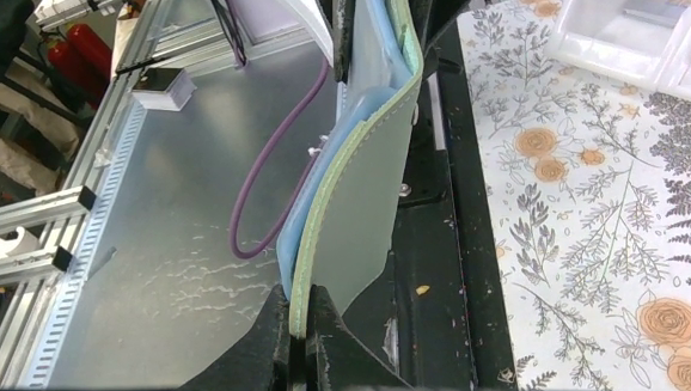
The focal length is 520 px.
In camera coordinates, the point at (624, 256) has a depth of 44cm.
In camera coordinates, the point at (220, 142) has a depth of 72cm.
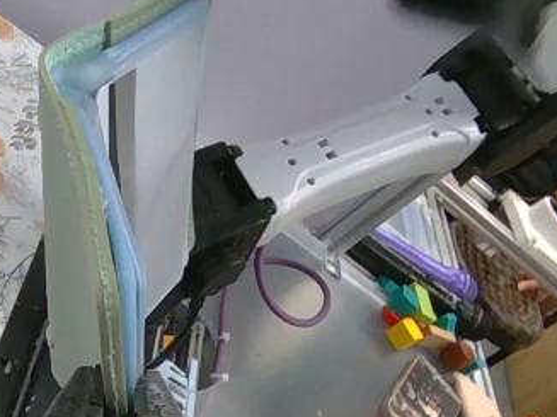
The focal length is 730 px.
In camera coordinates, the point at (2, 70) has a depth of 66cm.
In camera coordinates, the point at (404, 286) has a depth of 89cm.
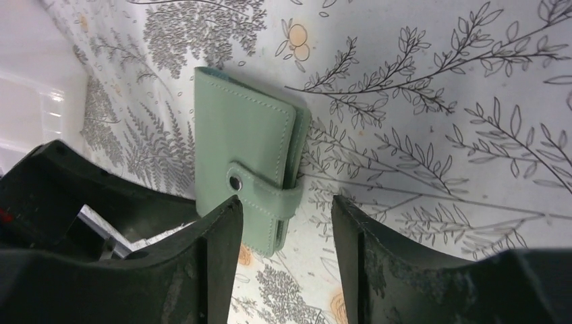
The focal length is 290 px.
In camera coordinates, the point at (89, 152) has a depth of 39cm.
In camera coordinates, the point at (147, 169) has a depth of 29cm.
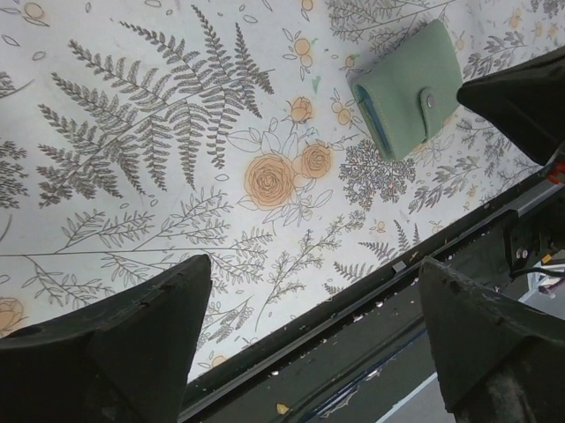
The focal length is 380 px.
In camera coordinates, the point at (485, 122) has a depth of 37cm.
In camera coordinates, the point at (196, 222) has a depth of 26cm.
